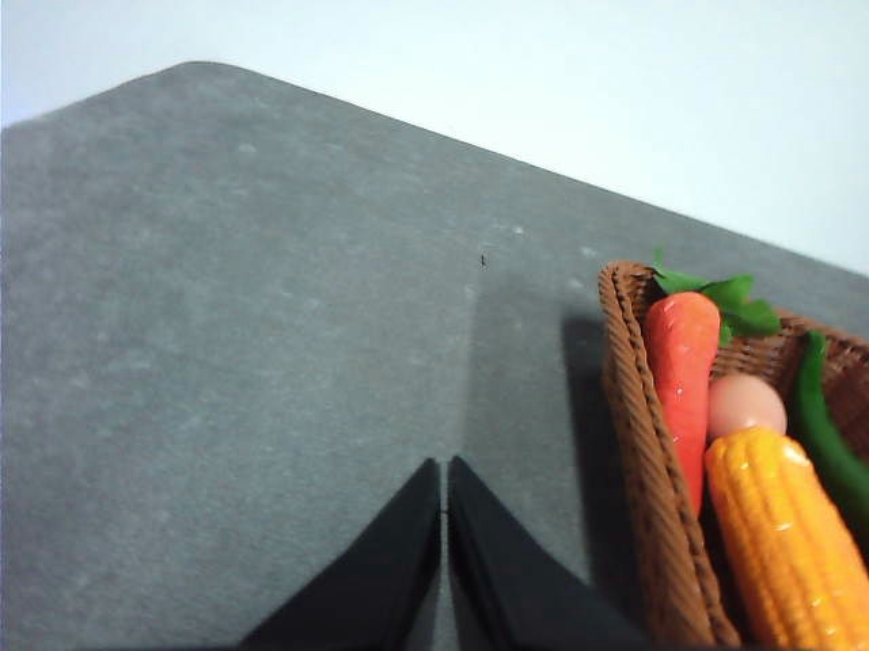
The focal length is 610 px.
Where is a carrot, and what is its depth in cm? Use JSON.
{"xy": [682, 387], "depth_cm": 31.9}
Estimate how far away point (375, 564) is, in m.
0.083
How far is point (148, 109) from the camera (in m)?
0.537
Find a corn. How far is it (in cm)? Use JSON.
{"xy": [788, 544], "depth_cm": 23.9}
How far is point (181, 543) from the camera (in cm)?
22.7
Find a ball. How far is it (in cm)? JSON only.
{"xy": [746, 404], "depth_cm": 32.3}
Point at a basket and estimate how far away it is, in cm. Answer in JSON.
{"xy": [652, 503], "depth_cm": 22.5}
